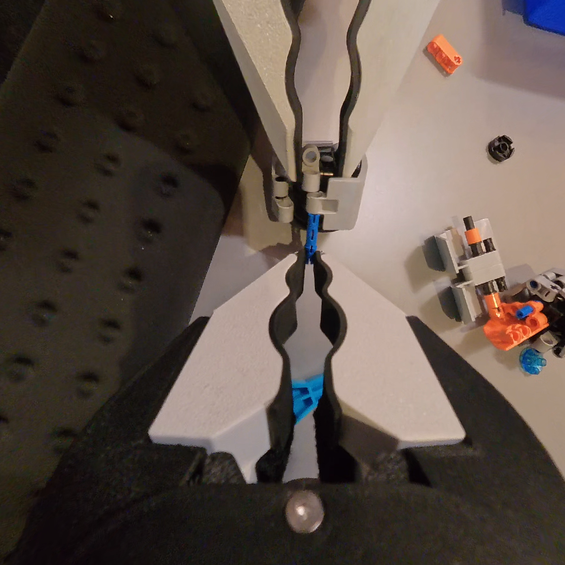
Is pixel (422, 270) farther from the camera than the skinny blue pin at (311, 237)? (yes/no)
Yes

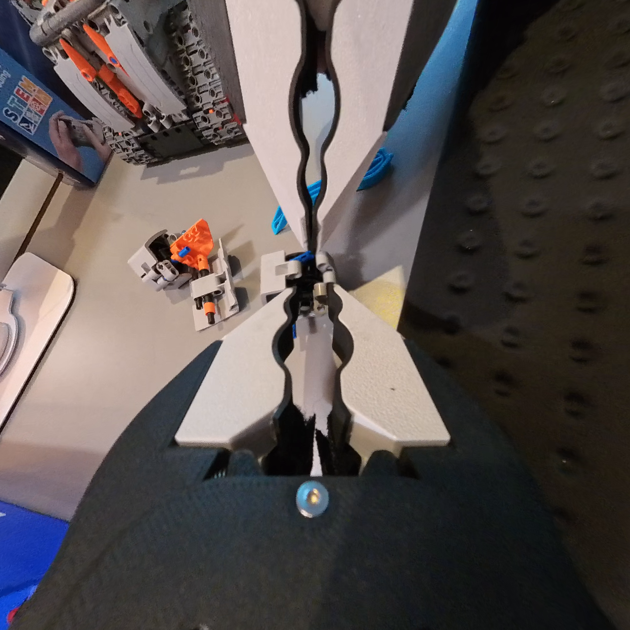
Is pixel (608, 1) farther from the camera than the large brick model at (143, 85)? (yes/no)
No

